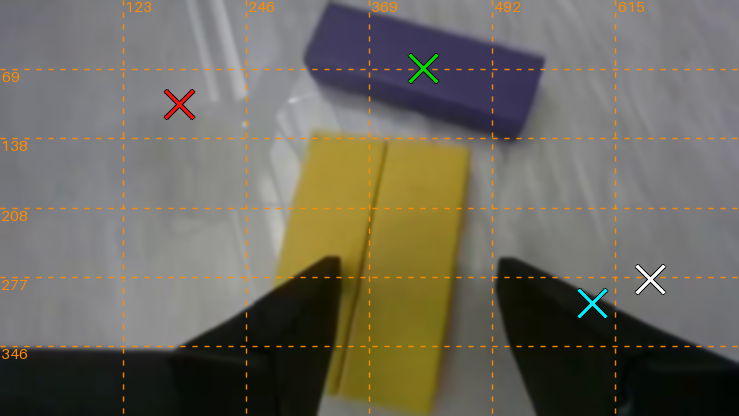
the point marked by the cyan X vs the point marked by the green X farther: The point marked by the green X
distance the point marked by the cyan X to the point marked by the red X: 14.9 centimetres
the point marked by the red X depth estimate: 15.0 centimetres
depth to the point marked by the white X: 11.5 centimetres
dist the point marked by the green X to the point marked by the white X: 9.4 centimetres
